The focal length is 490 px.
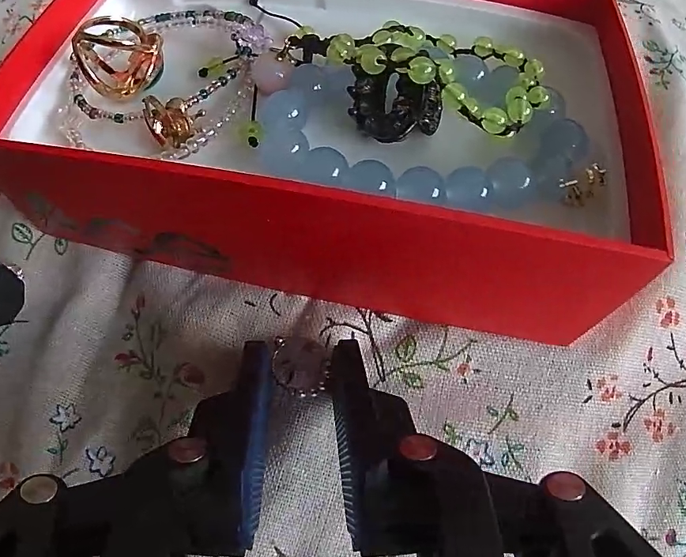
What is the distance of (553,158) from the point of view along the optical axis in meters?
0.106

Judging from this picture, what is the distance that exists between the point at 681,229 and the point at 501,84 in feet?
0.311

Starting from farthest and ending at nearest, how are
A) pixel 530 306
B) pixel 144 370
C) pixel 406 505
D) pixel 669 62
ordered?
pixel 669 62 → pixel 144 370 → pixel 530 306 → pixel 406 505

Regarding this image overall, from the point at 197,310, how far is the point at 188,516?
76 mm

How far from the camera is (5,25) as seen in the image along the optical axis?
0.195 m

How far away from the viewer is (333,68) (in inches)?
4.61

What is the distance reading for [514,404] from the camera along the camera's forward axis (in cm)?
12.6

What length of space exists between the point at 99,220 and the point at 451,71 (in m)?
0.101

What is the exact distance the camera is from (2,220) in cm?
15.0

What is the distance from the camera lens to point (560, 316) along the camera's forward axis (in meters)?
0.110

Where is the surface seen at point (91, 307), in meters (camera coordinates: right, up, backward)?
(-0.080, -0.011, -0.141)

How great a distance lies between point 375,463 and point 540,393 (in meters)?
0.072

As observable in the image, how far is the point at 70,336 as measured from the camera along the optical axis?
0.136 m

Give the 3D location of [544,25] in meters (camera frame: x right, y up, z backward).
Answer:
(0.063, 0.074, -0.124)

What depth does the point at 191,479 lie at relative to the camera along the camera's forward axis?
75 millimetres

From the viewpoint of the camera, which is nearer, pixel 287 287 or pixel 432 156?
pixel 432 156

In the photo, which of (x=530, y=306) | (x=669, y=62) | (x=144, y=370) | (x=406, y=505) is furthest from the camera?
(x=669, y=62)

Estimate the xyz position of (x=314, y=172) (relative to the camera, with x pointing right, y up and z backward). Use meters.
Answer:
(-0.006, 0.024, -0.107)

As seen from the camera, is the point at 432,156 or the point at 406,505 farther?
the point at 432,156

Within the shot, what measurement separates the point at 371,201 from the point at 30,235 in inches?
5.27

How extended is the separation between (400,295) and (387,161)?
0.033m

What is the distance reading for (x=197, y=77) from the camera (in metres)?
0.130

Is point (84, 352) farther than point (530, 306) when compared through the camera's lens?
Yes
